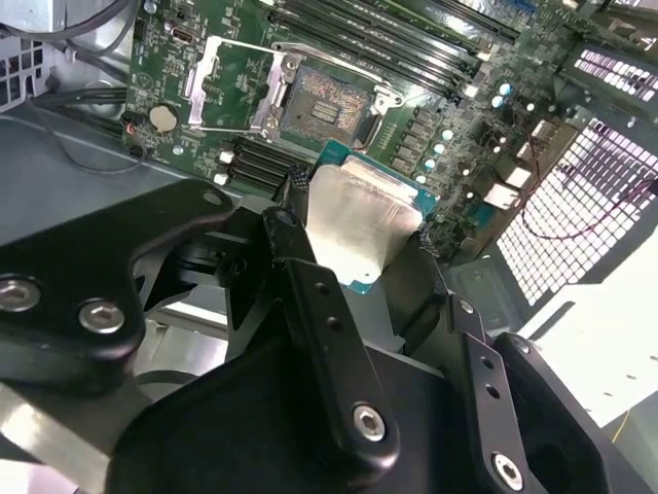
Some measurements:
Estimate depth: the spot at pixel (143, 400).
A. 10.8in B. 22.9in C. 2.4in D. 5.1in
C
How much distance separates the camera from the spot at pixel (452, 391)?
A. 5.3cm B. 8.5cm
B
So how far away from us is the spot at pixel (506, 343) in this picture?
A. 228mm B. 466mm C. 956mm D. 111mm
D
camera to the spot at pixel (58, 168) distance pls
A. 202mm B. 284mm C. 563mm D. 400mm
B
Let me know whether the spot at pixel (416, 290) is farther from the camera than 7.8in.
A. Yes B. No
B
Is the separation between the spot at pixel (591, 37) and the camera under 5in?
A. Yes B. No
B
